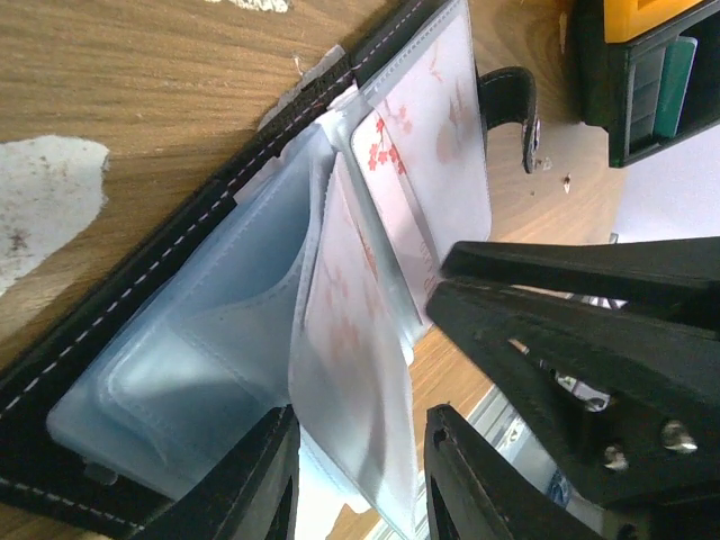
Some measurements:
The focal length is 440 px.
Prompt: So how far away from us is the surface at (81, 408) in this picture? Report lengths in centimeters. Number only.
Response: 6.7

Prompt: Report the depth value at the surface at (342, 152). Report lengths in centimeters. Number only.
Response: 9.9

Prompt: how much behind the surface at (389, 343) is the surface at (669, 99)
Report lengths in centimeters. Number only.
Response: 12.0

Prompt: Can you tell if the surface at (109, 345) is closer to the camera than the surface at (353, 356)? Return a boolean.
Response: true

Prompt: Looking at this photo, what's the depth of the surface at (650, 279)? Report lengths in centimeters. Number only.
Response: 10.9

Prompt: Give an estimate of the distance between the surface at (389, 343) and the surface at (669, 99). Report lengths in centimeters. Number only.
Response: 23.7

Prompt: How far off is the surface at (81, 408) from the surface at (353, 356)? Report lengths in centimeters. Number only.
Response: 5.6

